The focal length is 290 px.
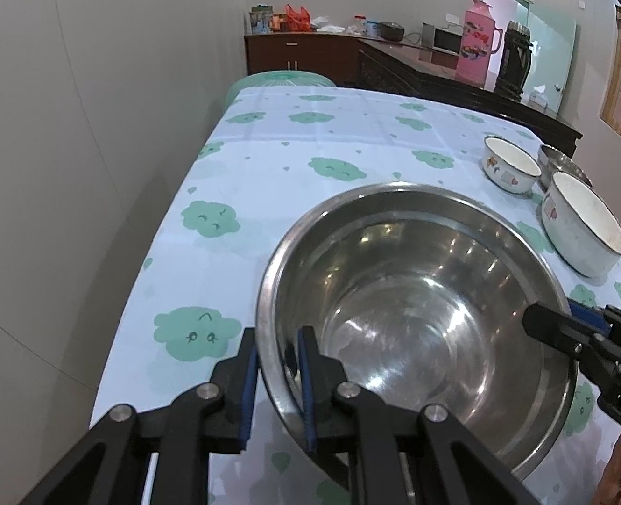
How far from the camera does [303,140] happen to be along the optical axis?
14.90 inches

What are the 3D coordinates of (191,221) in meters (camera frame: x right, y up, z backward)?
(-0.117, 0.031, -0.263)

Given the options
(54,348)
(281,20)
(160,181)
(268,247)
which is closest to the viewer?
(268,247)

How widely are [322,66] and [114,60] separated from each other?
7.550 feet

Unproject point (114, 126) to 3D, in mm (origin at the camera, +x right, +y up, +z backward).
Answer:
(-424, 288, -479)

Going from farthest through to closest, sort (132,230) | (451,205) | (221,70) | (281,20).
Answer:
(281,20) → (221,70) → (132,230) → (451,205)

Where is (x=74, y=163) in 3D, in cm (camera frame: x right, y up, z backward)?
(-41.6, 16.8, -36.6)

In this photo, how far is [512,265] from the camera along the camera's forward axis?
0.158 meters

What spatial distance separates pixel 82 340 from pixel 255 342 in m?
0.499

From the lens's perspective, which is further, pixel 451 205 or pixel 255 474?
pixel 451 205

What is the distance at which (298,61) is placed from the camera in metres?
2.194

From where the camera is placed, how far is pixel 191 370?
16.8 centimetres

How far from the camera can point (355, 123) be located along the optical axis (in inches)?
16.88

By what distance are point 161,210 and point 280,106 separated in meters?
0.490

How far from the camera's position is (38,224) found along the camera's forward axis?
0.287 metres

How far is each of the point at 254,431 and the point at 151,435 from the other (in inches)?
4.27

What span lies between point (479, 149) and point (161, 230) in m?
0.506

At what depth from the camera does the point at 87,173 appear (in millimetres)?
405

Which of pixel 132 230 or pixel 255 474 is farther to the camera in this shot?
pixel 132 230

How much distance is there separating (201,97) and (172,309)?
1185mm

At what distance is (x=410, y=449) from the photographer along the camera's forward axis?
0.206 ft

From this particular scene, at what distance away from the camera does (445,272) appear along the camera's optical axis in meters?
0.188

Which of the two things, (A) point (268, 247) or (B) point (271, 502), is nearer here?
(B) point (271, 502)
